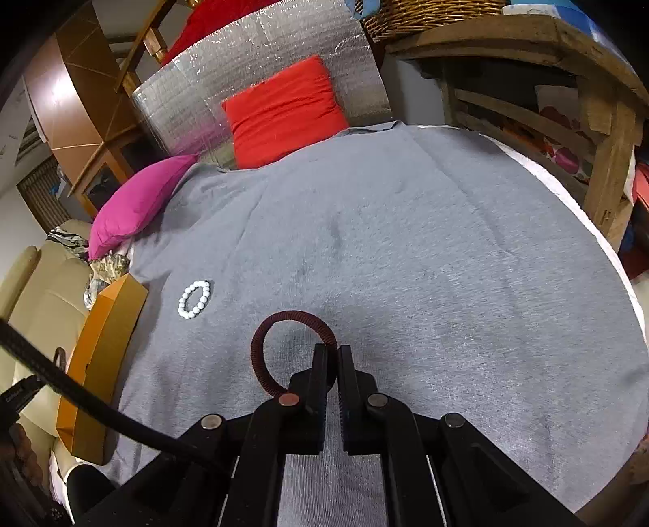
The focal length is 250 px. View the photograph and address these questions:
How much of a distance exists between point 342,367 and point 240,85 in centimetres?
105.0

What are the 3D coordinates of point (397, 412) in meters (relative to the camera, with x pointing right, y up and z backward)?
(0.021, -0.038, -0.067)

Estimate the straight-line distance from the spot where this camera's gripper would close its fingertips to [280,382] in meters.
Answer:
0.091

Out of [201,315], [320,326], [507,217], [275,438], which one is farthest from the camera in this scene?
[201,315]

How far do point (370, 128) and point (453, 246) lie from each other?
1.659ft

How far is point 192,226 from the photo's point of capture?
53.6 cm

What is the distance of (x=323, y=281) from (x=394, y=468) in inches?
8.52

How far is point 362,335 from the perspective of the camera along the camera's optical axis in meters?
0.202

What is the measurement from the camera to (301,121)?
665 mm

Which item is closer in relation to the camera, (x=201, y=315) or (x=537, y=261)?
(x=537, y=261)

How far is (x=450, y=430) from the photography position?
2.23 inches

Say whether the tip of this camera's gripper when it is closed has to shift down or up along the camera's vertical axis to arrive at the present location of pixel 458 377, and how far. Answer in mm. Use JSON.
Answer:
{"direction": "down", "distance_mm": 28}

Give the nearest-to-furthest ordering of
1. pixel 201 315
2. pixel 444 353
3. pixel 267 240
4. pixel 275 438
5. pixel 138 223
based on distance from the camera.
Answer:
1. pixel 275 438
2. pixel 444 353
3. pixel 201 315
4. pixel 267 240
5. pixel 138 223

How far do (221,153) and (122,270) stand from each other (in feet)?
2.100

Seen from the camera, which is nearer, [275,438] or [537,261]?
[275,438]

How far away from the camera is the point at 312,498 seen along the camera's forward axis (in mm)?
129

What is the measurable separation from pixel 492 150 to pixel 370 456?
0.484 m

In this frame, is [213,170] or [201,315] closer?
[201,315]

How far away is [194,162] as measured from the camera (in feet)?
2.286

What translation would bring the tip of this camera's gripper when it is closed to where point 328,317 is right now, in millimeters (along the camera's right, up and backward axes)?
(-1, 8, -96)

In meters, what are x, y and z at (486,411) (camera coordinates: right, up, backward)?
(0.108, -0.086, -0.129)

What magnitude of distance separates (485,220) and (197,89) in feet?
3.580

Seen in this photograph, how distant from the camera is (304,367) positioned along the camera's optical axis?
0.657 ft

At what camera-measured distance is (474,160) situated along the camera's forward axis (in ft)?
1.030

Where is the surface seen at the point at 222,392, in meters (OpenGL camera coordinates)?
(-0.101, -0.102, -0.209)

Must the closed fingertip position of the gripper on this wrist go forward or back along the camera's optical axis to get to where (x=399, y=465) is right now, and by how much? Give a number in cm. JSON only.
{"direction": "back", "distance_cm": 8.3}

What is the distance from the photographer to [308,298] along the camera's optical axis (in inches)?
9.71
